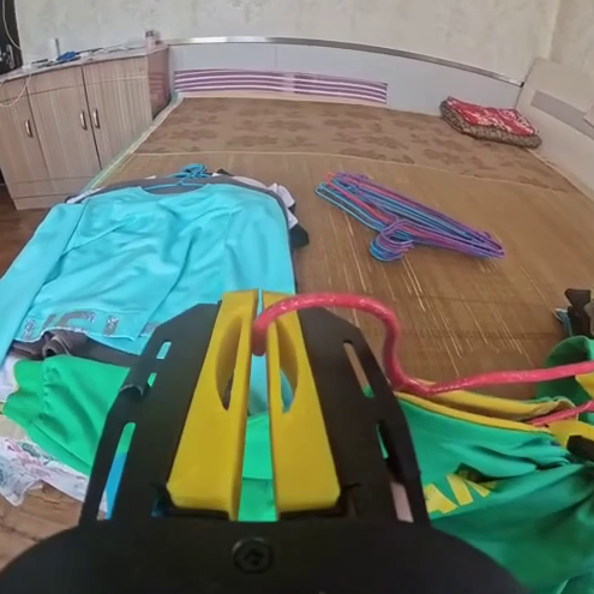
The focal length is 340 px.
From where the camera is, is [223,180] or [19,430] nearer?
[19,430]

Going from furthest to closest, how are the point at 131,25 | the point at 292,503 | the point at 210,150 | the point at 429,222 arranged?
the point at 131,25 > the point at 210,150 > the point at 429,222 > the point at 292,503

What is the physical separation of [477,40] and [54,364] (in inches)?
113.12

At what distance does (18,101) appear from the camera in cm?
143.0

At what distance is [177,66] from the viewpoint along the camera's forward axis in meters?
1.86

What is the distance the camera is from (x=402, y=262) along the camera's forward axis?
80.2 cm

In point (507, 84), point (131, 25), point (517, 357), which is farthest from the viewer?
point (507, 84)

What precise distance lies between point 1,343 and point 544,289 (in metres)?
1.26

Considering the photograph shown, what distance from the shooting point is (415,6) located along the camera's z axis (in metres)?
1.66

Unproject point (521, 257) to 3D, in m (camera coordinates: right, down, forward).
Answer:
(0.679, -0.114, 0.899)

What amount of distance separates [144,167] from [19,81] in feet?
4.56

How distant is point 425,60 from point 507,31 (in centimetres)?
72.4

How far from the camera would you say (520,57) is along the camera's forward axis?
183.9 cm

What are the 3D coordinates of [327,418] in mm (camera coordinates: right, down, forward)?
(8, 29, 79)

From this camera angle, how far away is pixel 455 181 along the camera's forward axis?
126.3 centimetres

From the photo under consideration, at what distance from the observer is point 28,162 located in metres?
1.73

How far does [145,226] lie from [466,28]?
2.51 meters

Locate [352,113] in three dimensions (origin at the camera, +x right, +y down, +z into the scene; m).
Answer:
(0.359, -1.127, 1.905)

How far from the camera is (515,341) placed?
64.2 centimetres

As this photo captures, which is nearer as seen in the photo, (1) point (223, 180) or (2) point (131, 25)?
(1) point (223, 180)

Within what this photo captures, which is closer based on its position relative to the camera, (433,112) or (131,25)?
(131,25)

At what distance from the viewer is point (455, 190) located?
3.923ft

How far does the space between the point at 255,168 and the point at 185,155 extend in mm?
317
